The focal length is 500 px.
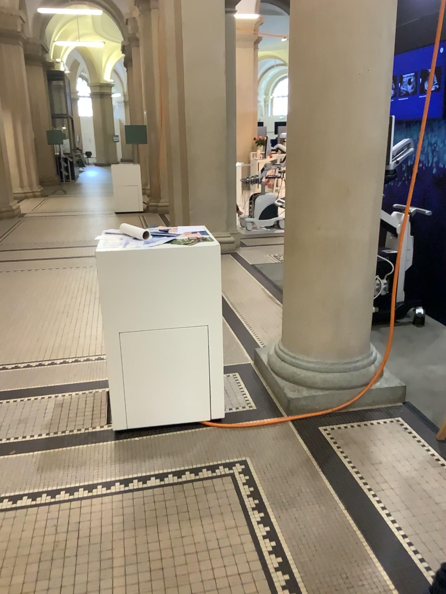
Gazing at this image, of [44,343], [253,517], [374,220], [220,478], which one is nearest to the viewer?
[253,517]

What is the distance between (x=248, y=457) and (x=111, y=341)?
2.90 feet

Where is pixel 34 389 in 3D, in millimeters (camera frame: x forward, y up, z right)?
(3115, -594, -1187)

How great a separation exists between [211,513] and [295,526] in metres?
0.35

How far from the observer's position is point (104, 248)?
2.40 meters

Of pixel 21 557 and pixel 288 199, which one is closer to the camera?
pixel 21 557

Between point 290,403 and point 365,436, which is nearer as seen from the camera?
point 365,436

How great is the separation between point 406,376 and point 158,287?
1782mm

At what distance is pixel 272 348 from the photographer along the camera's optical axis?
10.0 ft

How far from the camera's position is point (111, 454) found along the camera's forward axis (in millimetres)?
2459

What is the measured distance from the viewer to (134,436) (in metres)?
2.60

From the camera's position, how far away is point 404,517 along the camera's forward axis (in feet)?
6.64

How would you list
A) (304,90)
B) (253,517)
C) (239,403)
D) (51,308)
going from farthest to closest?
1. (51,308)
2. (239,403)
3. (304,90)
4. (253,517)

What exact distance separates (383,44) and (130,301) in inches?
69.1

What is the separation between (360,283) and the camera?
2.76 meters

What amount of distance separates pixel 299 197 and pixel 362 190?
32 cm

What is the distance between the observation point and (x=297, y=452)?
96.7 inches

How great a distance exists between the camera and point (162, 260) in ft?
7.89

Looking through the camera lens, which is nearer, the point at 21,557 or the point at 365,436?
the point at 21,557

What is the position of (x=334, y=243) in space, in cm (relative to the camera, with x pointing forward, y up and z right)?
(264, 27, 59)

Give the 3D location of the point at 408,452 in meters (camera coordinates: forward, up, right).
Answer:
(2.44, -0.77, 0.91)

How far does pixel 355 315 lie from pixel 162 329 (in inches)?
43.2

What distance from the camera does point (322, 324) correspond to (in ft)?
9.18
